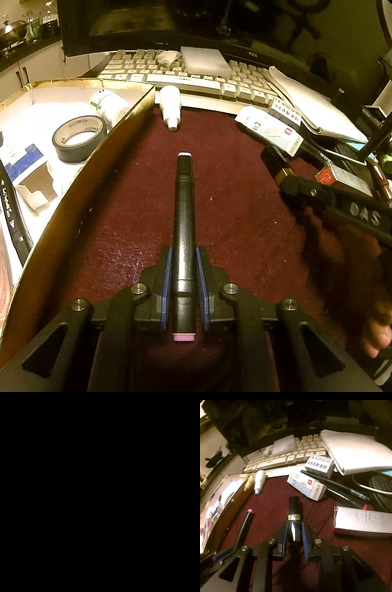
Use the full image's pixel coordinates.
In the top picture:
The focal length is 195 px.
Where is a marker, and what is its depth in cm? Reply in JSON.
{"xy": [183, 215], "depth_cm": 13.3}
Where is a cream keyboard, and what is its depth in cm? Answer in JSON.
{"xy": [185, 75], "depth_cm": 23.5}
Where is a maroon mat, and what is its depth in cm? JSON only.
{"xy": [248, 202], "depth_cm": 16.4}
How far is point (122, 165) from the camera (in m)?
0.169
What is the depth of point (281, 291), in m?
0.123
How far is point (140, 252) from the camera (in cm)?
12.9
